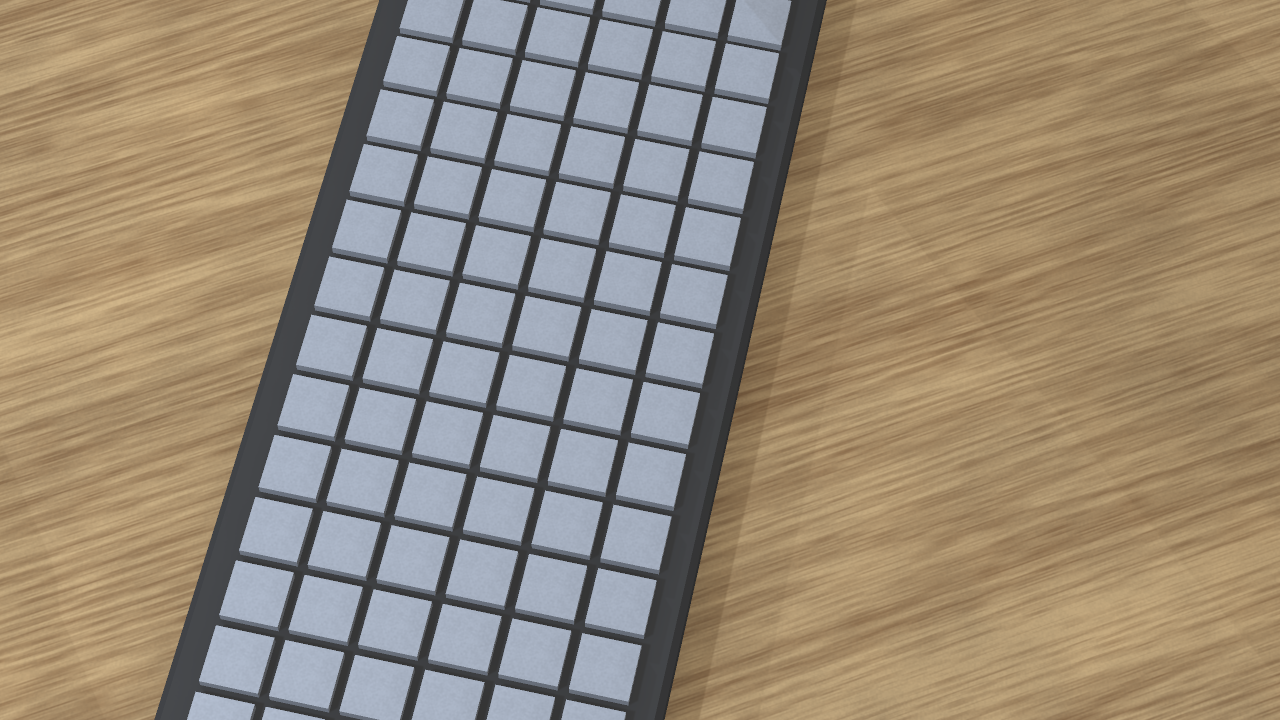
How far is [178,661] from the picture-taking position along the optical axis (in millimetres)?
735

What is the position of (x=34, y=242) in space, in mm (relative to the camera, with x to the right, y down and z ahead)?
(-175, -34, 807)

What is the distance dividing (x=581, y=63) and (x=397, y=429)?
0.428 feet

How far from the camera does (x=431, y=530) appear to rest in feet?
2.469

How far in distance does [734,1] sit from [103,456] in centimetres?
22.9

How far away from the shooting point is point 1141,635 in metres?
0.757

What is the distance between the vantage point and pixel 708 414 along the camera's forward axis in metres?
0.769

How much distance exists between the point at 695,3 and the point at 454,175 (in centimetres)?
9.2

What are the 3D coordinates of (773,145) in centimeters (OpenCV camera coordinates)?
(3.9, -6.2, 80.9)

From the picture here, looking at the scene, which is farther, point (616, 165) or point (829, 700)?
point (616, 165)

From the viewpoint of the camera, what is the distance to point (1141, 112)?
83.2 centimetres

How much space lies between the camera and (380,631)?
0.736 meters

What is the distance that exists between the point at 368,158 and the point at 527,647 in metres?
0.157

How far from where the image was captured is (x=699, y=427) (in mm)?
768

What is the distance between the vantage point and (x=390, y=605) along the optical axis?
740 mm

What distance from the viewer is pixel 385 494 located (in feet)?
2.474

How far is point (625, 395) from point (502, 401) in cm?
3.4

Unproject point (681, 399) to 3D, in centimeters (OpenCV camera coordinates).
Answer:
(1.1, 1.1, 76.8)

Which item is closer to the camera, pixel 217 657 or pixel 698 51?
pixel 217 657

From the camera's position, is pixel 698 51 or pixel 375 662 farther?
pixel 698 51

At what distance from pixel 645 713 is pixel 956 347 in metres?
0.147
